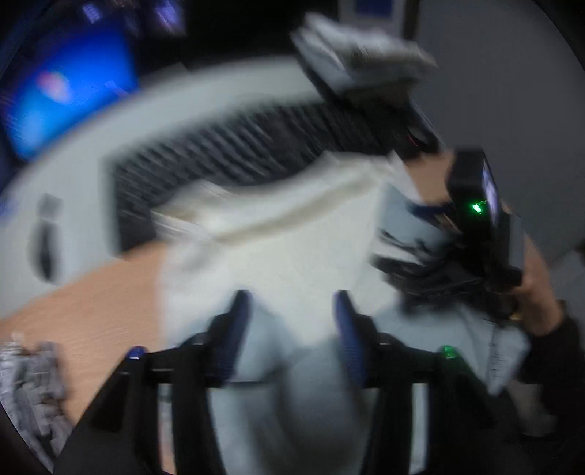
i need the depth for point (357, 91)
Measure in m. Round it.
0.31 m.
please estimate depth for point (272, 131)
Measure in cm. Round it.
30 cm.
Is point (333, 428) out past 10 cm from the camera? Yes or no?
Yes.
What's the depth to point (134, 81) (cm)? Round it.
34 cm.
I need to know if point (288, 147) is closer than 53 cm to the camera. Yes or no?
Yes.
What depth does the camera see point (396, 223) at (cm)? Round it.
25 cm.
